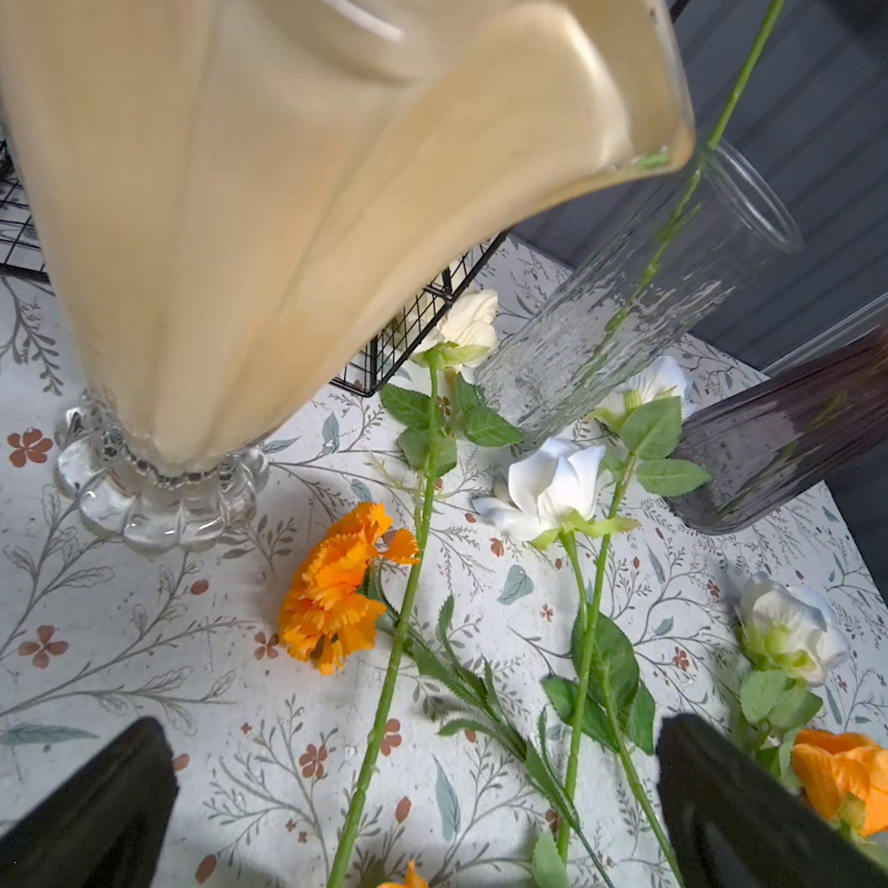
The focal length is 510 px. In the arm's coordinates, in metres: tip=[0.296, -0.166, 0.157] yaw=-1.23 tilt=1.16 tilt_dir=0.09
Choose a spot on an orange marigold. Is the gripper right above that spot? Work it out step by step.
Orange marigold: at (328, 615)
Going straight down, the gripper lands at: (231, 794)
Error right in the image ≈ 0.019 m
Error up in the image ≈ 0.057 m
Image right, in the arm's axes = (cos(yaw), sin(yaw)) = (cos(-1.23), sin(-1.23)) = (0.334, -0.942)
Image up, in the arm's axes = (-sin(yaw), cos(yaw)) = (0.942, 0.334)
Move = error right × image right + error up × image up = 0.019 × (0.334, -0.942) + 0.057 × (0.942, 0.334) = (0.060, 0.001) m
Target = tip + move = (0.296, -0.166) + (0.060, 0.001) = (0.356, -0.165) m
Distance to move = √(0.060² + 0.001²) = 0.060 m
Lined up (within 0.02 m)? 0.060 ≥ 0.02, so no
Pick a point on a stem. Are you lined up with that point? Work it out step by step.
Stem: at (428, 483)
Going straight down, the gripper lands at: (231, 794)
Error right in the image ≈ 0.075 m
Error up in the image ≈ 0.141 m
Image right, in the arm's axes = (cos(yaw), sin(yaw)) = (cos(-1.23), sin(-1.23)) = (0.334, -0.942)
Image up, in the arm's axes = (-sin(yaw), cos(yaw)) = (0.942, 0.334)
Move = error right × image right + error up × image up = 0.075 × (0.334, -0.942) + 0.141 × (0.942, 0.334) = (0.158, -0.024) m
Target = tip + move = (0.296, -0.166) + (0.158, -0.024) = (0.454, -0.190) m
Distance to move = √(0.158² + (-0.024)²) = 0.160 m
Lined up (within 0.02 m)? 0.160 ≥ 0.02, so no
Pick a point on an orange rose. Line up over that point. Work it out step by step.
Orange rose: at (846, 766)
Going straight down, the gripper lands at: (231, 794)
Error right in the image ≈ 0.390 m
Error up in the image ≈ 0.022 m
Image right, in the arm's axes = (cos(yaw), sin(yaw)) = (cos(-1.23), sin(-1.23)) = (0.334, -0.942)
Image up, in the arm's axes = (-sin(yaw), cos(yaw)) = (0.942, 0.334)
Move = error right × image right + error up × image up = 0.390 × (0.334, -0.942) + 0.022 × (0.942, 0.334) = (0.151, -0.360) m
Target = tip + move = (0.296, -0.166) + (0.151, -0.360) = (0.447, -0.526) m
Distance to move = √(0.151² + (-0.360)²) = 0.390 m
Lined up already (within 0.02 m)? 0.390 ≥ 0.02, so no
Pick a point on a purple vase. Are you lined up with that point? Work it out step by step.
Purple vase: at (771, 439)
Going straight down, the gripper lands at: (231, 794)
Error right in the image ≈ 0.348 m
Error up in the image ≈ 0.224 m
Image right, in the arm's axes = (cos(yaw), sin(yaw)) = (cos(-1.23), sin(-1.23)) = (0.334, -0.942)
Image up, in the arm's axes = (-sin(yaw), cos(yaw)) = (0.942, 0.334)
Move = error right × image right + error up × image up = 0.348 × (0.334, -0.942) + 0.224 × (0.942, 0.334) = (0.327, -0.253) m
Target = tip + move = (0.296, -0.166) + (0.327, -0.253) = (0.623, -0.419) m
Distance to move = √(0.327² + (-0.253)²) = 0.413 m
Lined up (within 0.02 m)? 0.413 ≥ 0.02, so no
